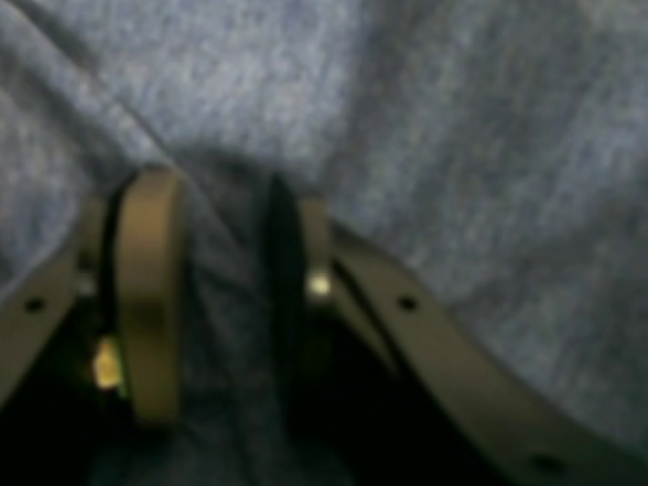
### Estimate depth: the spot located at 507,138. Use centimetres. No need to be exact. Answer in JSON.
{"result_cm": 11}

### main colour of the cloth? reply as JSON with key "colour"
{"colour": "blue-grey"}

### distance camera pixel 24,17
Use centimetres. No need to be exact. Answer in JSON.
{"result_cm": 11}

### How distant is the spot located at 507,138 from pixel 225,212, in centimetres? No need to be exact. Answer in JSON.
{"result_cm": 5}

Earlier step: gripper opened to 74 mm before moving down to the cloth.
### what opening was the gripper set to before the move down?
The gripper was opened to 74 mm.

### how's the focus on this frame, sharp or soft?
Soft and blurry.

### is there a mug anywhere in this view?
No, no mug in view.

